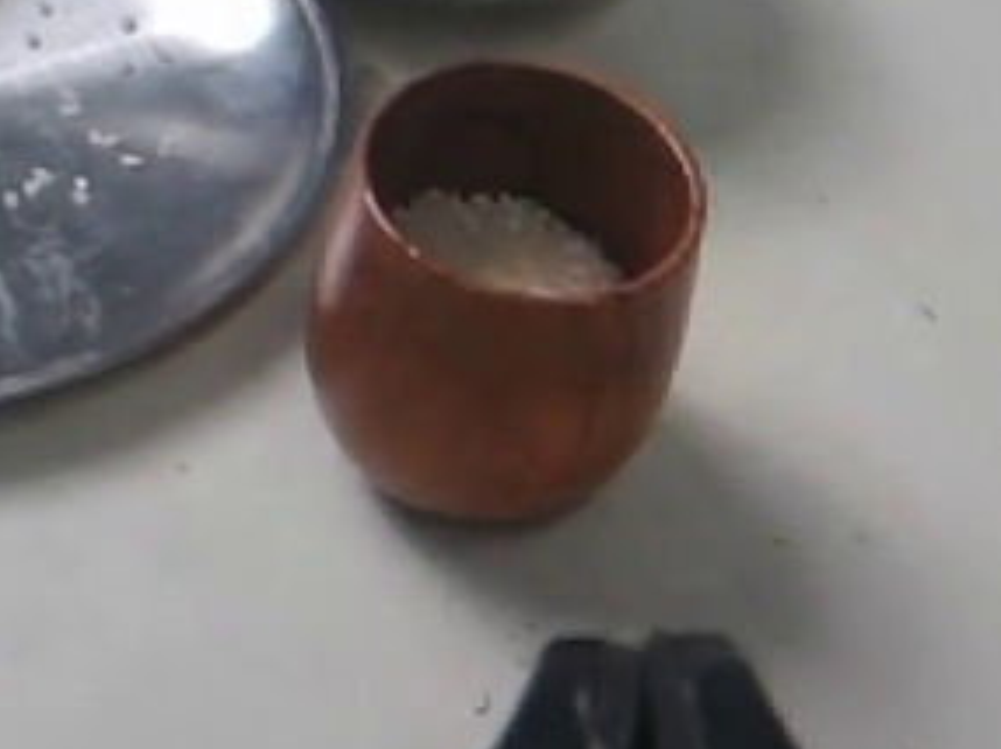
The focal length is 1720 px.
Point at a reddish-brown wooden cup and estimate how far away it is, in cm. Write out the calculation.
Pixel: (488, 404)
Endpoints: (458, 515), (547, 68)
Size in pixels = √((547 - 458)² + (515 - 68)²) = 456 px
Real size ≈ 9.0 cm
Distance from the camera = focal length · real size / size in pixels = 1720 · 9.0 / 456 = 33.9 cm
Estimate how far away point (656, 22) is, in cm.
48.9
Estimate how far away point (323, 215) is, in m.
0.41
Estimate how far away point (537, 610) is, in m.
0.35
